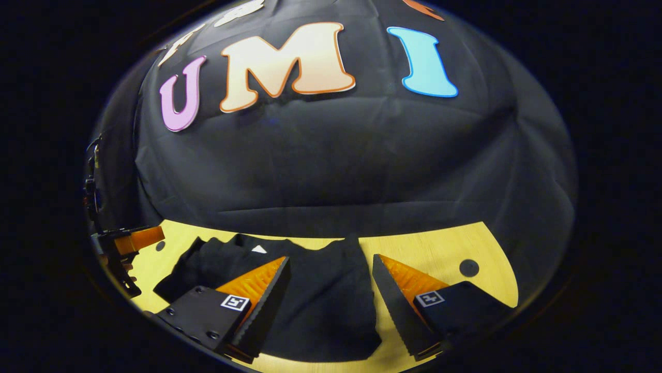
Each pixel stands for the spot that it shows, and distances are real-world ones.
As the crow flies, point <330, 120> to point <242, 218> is 48.0 cm.
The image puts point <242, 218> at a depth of 57.7 cm.
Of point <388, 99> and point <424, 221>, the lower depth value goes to point <388, 99>.
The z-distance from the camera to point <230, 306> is 6.1 cm.
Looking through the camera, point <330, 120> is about 37.9 cm away.
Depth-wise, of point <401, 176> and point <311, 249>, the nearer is point <311, 249>.
